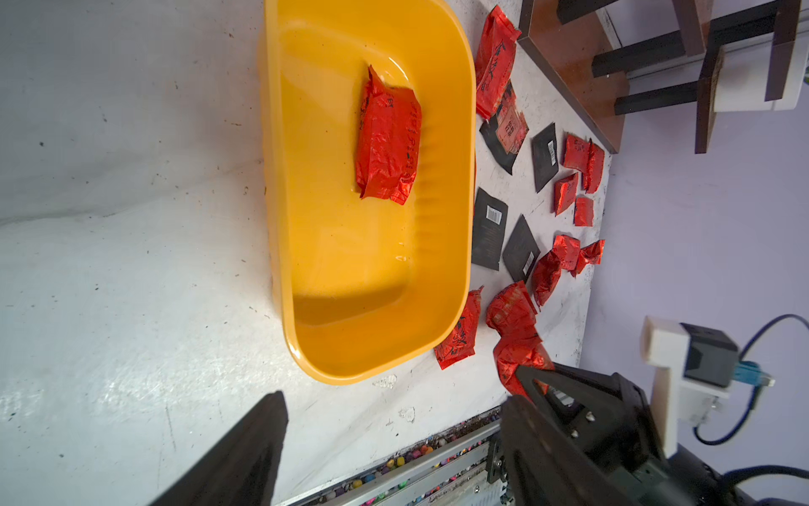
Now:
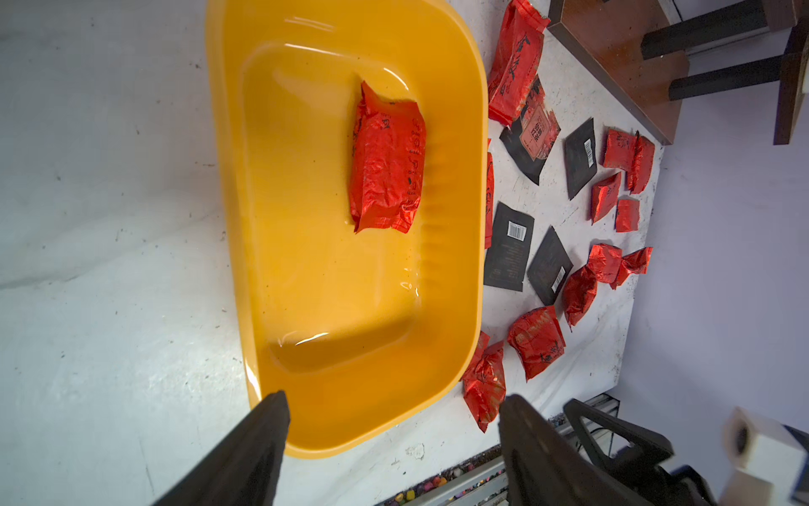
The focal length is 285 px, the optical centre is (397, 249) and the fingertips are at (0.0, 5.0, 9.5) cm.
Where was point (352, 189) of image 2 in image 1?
[358, 159]
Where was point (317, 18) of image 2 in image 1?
[336, 4]
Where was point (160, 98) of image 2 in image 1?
[197, 58]
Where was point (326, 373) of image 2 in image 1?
[334, 328]
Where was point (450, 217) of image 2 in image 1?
[441, 190]
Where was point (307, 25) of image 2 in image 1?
[328, 9]
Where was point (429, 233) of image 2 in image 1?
[422, 206]
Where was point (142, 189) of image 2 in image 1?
[176, 140]
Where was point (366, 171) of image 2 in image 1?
[372, 142]
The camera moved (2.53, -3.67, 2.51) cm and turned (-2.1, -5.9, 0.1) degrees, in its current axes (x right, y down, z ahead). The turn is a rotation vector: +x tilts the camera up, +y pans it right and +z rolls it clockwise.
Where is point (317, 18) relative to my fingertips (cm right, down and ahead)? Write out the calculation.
Match in image 1: (336, 4)
Lens distortion: small
Without the rotation = (336, 4) rotated by (2.1, 5.9, -0.1) degrees = (364, -10)
Disparity in x = 364 - 317 = 47 px
Pixels from centre = 364 - 397 = -33 px
Depth = (focal length · move right - pixels from centre · move ahead) / disparity = (285 · 2.53 - (-33) · 2.51) / 47 = (721.05 - (-82.83)) / 47 = 803.88 / 47 = 17.1 cm
Right of the camera ≈ -4.8 cm
Down from the camera ≈ -13.0 cm
Offset = (right, down, depth) - fingertips = (-4.8, -13.0, 17.1) - (0.0, 5.0, 9.5) = (-4.8, -18.0, 7.6) cm
Between the fingers? no
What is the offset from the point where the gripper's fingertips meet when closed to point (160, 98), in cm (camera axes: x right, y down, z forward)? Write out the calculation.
Match in image 1: (197, 58)
Lens distortion: small
Without the rotation = (197, 58) rotated by (2.1, 5.9, -0.1) degrees = (233, 56)
Disparity in x = 233 - 160 = 73 px
Pixels from centre = 233 - 397 = -164 px
Depth = (focal length · move right - pixels from centre · move ahead) / disparity = (285 · 2.53 - (-164) · 2.51) / 73 = (721.05 - (-411.64)) / 73 = 1132.69 / 73 = 15.5 cm
Right of the camera ≈ -12.9 cm
Down from the camera ≈ -7.7 cm
Offset = (right, down, depth) - fingertips = (-12.9, -7.7, 15.5) - (0.0, 5.0, 9.5) = (-12.9, -12.7, 6.0) cm
Between the fingers? no
